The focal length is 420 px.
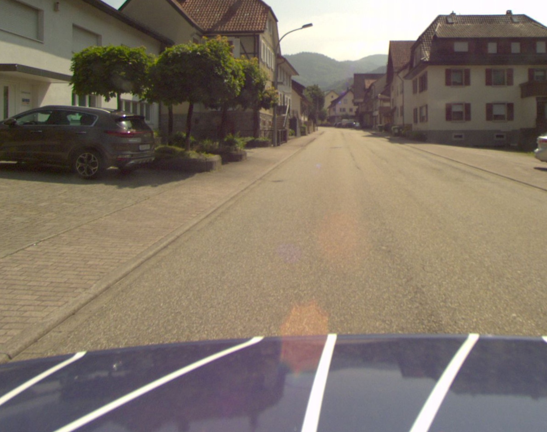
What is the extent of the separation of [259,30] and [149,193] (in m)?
20.5

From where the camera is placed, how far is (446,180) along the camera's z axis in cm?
1122

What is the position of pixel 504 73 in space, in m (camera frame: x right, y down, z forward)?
(19.75, -11.83, 31.66)

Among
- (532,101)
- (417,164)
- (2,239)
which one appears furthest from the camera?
(532,101)

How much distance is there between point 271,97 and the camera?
939 inches

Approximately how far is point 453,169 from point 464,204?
21.2 feet

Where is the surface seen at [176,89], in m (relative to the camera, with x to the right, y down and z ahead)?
(-2.55, -3.45, 11.35)

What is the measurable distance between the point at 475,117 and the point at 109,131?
3159 centimetres

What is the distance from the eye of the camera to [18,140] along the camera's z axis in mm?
10338

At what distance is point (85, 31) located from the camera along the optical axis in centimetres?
1879

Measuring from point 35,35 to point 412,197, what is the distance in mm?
15349

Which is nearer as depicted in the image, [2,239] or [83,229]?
[2,239]

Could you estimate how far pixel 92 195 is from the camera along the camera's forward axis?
30.6 feet

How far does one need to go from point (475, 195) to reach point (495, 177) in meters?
3.56

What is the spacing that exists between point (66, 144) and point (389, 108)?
6361 cm

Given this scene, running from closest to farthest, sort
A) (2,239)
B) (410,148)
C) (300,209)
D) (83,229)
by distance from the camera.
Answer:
(2,239) → (83,229) → (300,209) → (410,148)

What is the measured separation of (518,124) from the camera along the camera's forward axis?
1271 inches

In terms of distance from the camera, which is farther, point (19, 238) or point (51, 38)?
point (51, 38)

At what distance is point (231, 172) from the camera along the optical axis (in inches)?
537

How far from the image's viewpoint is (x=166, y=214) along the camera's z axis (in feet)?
26.8

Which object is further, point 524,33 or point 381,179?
point 524,33

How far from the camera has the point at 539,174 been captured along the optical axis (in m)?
11.6

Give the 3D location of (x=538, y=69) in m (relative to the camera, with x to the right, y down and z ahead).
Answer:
(22.62, -12.12, 31.10)
